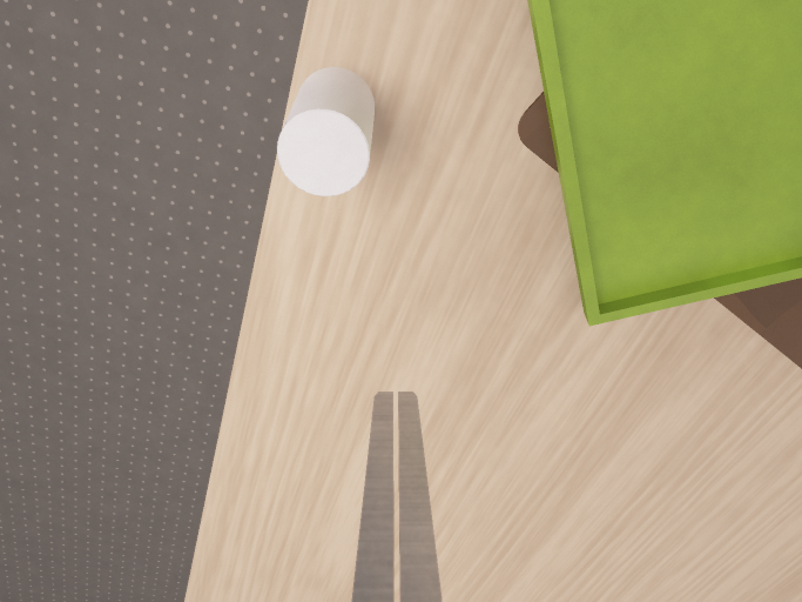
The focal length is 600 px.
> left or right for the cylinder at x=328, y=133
left
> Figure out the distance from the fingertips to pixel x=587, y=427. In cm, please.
27.1
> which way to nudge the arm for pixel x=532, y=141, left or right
right
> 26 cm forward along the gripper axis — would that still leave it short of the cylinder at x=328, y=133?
no
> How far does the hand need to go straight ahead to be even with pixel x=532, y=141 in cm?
15.9
